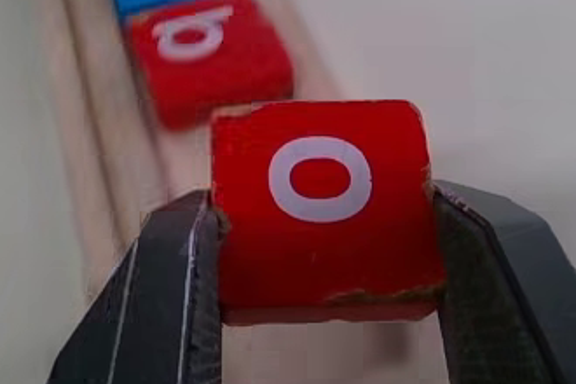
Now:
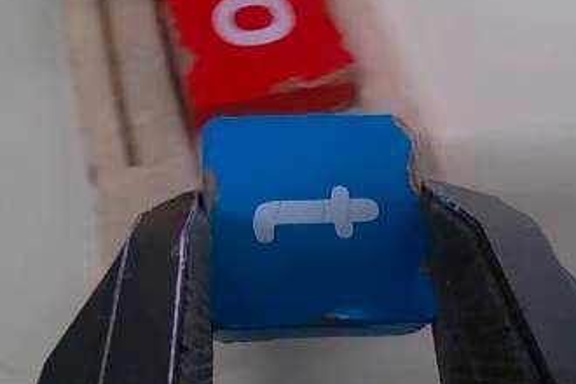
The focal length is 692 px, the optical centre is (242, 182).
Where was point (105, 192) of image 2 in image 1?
hidden
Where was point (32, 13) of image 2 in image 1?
[51, 129]
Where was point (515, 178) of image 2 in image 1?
hidden
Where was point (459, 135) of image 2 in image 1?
hidden
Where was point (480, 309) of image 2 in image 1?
on the gripper
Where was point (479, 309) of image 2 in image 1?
on the gripper
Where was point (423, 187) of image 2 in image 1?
on the gripper
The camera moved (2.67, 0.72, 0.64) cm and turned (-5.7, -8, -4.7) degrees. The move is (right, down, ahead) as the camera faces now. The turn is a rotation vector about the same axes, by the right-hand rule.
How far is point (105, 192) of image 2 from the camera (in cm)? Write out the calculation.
Same point in image 1: hidden, so can't triangulate
Depth: about 12.6 cm
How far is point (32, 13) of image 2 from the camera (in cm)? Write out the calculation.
Same point in image 1: (51, 129)
Lens distortion: small
With the camera's turn undone = (51, 129) rotated by (5.7, 8, 4.7) degrees = (158, 50)
Parallax in x = 158 - 32 = 126 px
Pixels from centre = 158 - 242 = -84 px
Depth = (focal length * move right - pixels from centre * move ahead) / parallax = (692 * 2.67 - (-84) * 0.64) / 126 = (1847.64 - (-53.76)) / 126 = 1901.4 / 126 = 15.1 cm
